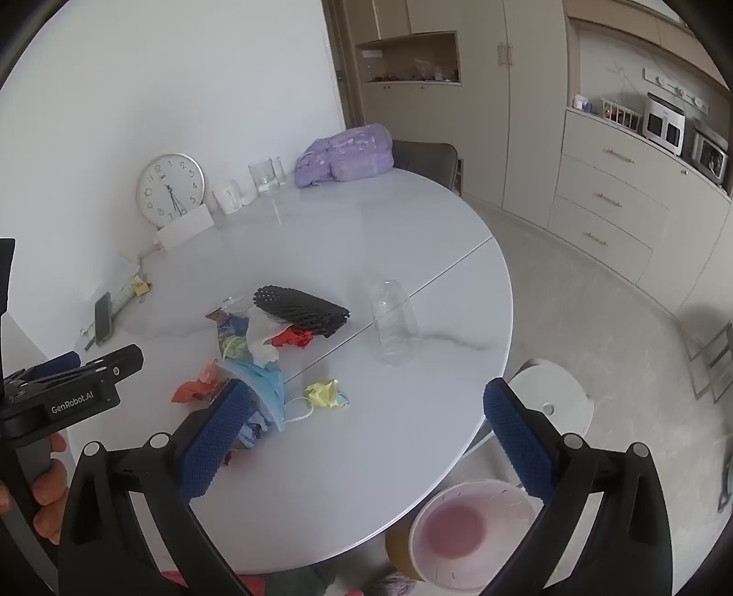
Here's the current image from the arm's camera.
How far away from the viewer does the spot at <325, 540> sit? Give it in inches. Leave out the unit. 9.4
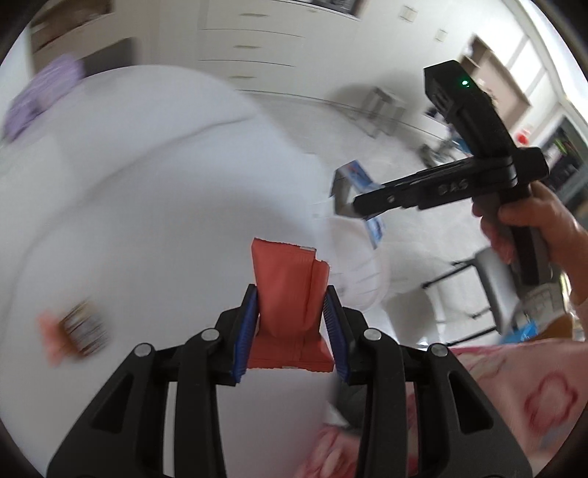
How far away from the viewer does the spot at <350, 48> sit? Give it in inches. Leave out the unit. 53.9
